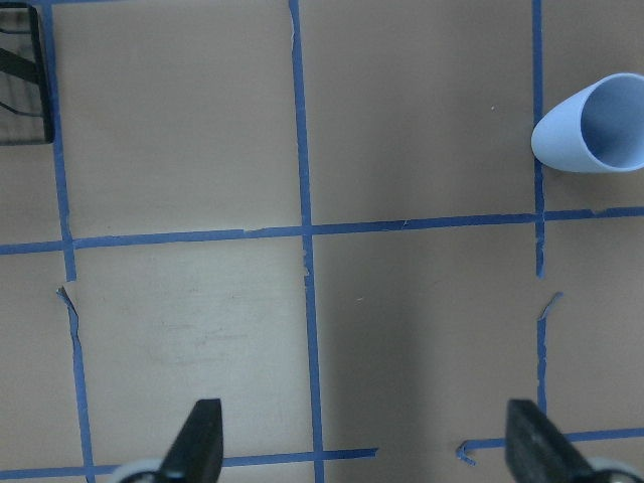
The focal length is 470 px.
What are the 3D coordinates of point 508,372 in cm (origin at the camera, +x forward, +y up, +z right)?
(49.4, -13.7, 19.5)

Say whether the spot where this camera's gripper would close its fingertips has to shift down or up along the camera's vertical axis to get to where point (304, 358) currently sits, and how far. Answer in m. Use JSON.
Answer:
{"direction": "down", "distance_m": 0.063}

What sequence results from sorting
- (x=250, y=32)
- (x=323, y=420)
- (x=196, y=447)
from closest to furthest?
(x=196, y=447) < (x=250, y=32) < (x=323, y=420)

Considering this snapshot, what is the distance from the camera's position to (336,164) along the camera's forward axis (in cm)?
47.2

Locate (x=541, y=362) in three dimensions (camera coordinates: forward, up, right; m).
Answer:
(0.494, -0.126, 0.230)

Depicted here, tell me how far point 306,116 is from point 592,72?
29.4cm

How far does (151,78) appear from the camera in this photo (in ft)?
1.510

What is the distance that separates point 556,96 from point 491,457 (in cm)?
38.5

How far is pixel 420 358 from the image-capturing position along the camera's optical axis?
49.0 cm

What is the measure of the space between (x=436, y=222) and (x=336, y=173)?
0.374 ft

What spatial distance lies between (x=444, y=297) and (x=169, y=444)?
0.326m

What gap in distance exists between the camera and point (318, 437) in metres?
0.493

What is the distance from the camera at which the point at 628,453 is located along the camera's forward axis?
0.505 m

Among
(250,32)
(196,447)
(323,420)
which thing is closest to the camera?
(196,447)

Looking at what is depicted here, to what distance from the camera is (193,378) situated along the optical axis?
19.11 inches

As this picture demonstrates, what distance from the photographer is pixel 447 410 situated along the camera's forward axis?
49.5cm

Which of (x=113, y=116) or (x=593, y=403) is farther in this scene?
(x=593, y=403)

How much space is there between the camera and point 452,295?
0.486 m

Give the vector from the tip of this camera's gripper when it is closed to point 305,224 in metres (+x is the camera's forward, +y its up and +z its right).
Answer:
(0.316, 0.076, -0.032)

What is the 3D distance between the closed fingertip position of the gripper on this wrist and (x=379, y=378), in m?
0.344

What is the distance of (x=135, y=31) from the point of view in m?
0.456

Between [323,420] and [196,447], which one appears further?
[323,420]

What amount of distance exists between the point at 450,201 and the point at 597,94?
0.518 ft

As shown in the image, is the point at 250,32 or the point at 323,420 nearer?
the point at 250,32

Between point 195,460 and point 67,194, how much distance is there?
1.406 ft

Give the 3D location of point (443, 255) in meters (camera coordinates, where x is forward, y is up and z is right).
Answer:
(0.482, -0.012, 0.122)

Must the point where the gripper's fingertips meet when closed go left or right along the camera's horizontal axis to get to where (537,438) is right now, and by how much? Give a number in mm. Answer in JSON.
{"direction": "right", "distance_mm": 44}
